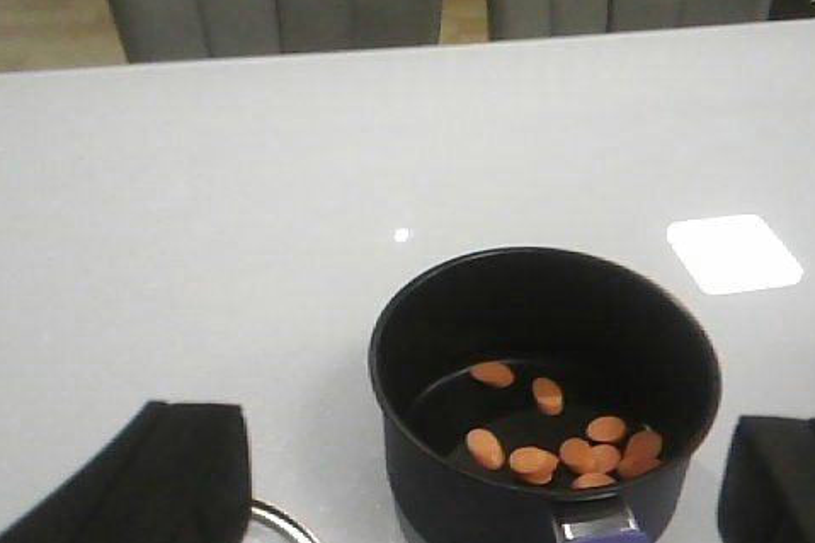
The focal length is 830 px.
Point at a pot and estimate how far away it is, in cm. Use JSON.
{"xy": [564, 317], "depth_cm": 48.3}
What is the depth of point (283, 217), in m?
0.636
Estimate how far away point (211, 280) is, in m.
0.574
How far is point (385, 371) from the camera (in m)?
0.416
